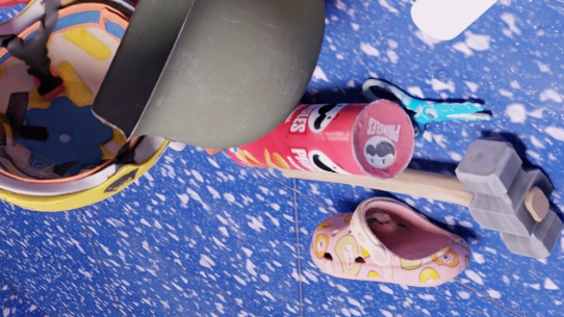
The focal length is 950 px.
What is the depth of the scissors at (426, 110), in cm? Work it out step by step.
Opposite edges: (361, 88), (491, 117)
Actual span across the view: about 12.2 cm
Span in the image = sqrt((491 - 361)^2 + (117 - 88)^2) = 133 px
Depth = focal length * actual span / span in the image = 950 * 12.2 / 133 = 87.1 cm
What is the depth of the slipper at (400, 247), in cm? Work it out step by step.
Opposite edges: (313, 231), (470, 250)
Actual span across the view: about 16.8 cm
Span in the image = sqrt((470 - 313)^2 + (250 - 231)^2) = 158 px
Depth = focal length * actual span / span in the image = 950 * 16.8 / 158 = 101.0 cm
